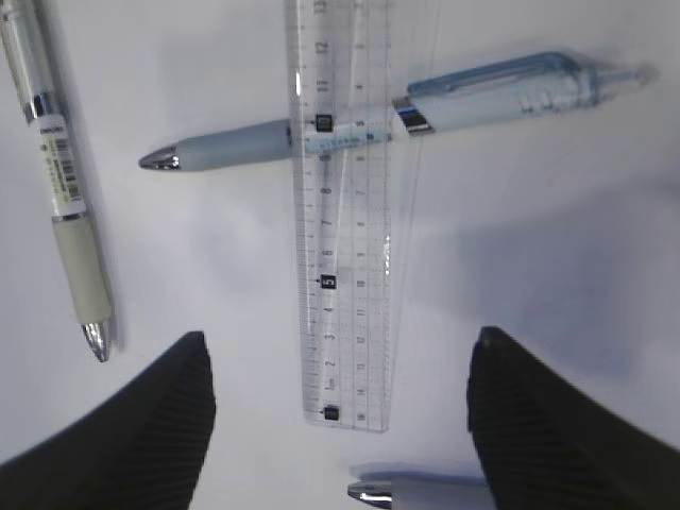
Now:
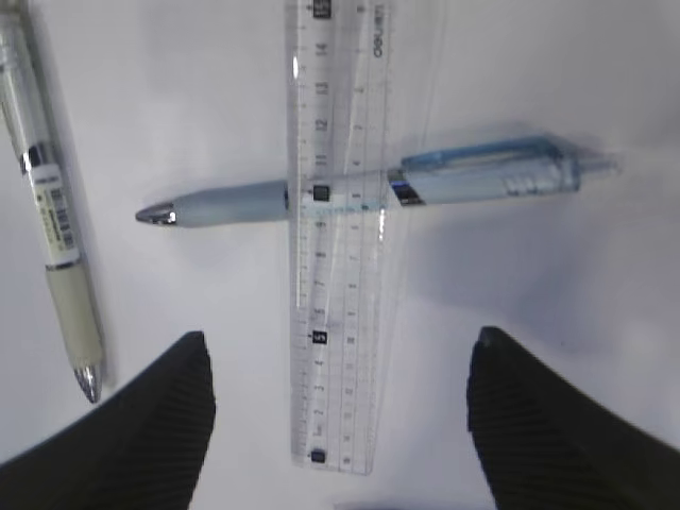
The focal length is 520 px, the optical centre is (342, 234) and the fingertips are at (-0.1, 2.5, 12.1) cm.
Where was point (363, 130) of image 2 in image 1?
[366, 50]
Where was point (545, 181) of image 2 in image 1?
[561, 96]
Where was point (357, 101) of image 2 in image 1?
[358, 19]
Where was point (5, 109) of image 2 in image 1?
[10, 57]
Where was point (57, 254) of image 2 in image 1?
[63, 205]
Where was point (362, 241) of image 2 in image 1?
[368, 174]
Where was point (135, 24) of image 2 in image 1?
out of view
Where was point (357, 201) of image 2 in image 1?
[362, 129]
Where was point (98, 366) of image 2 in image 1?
[106, 323]
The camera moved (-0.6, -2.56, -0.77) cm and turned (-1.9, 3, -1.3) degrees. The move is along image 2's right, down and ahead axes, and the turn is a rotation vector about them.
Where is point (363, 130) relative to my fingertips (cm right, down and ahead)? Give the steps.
Match in image 1: (366, 50)
Lens distortion: small
With the camera's turn undone = (366, 50) rotated by (1.9, -3, 1.3) degrees = (343, 31)
Parallax in y = 31 - 130 = -99 px
Pixels from centre = 31 - 234 = -203 px
Depth = (focal length · move down - pixels from centre · move ahead) / parallax = (520 · (-2.56) - (-203) · (-0.77)) / (-99) = (-1331.2 - 156.31) / (-99) = -1487.51 / (-99) = 15.0 cm
Right of the camera = (x - centre x) · depth / focal length = (363 - 342) · 15.0 / 520 = 0.6 cm
Down from the camera = (y - centre y) · depth / focal length = (130 - 234) · 15.0 / 520 = -3.0 cm
From the fingertips = (right, down, depth) - fingertips = (0.6, -3.0, 15.0) - (-0.1, 2.5, 12.1) = (0.7, -5.5, 2.9) cm
Between the fingers? no
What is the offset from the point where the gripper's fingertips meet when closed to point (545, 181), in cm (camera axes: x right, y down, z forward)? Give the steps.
Match in image 1: (561, 96)
Lens distortion: small
With the camera's turn undone = (561, 96) rotated by (1.9, -3, 1.3) degrees = (535, 85)
Parallax in y = 85 - 181 = -96 px
Pixels from centre = 85 - 234 = -149 px
Depth = (focal length · move down - pixels from centre · move ahead) / parallax = (520 · (-2.56) - (-149) · (-0.77)) / (-96) = (-1331.2 - 114.73) / (-96) = -1445.93 / (-96) = 15.1 cm
Right of the camera = (x - centre x) · depth / focal length = (545 - 342) · 15.1 / 520 = 5.9 cm
Down from the camera = (y - centre y) · depth / focal length = (181 - 234) · 15.1 / 520 = -1.5 cm
From the fingertips = (right, down, depth) - fingertips = (5.9, -1.5, 15.1) - (-0.1, 2.5, 12.1) = (6.0, -4.0, 3.0) cm
Between the fingers? no
